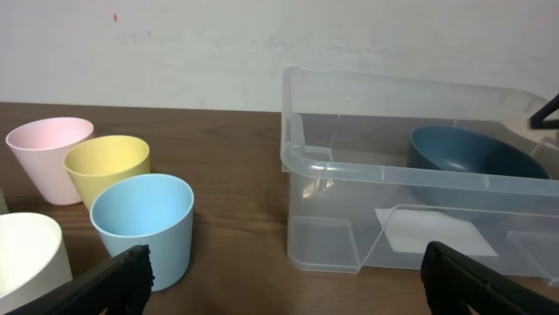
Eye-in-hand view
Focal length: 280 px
- Which direction, right or left, would a robot push the container @ (373, 206) to get it to the small yellow cup @ (107, 158)?
- Left
- Against the small yellow cup @ (107, 158), is the container @ (373, 206) down or up in the picture?
- Down
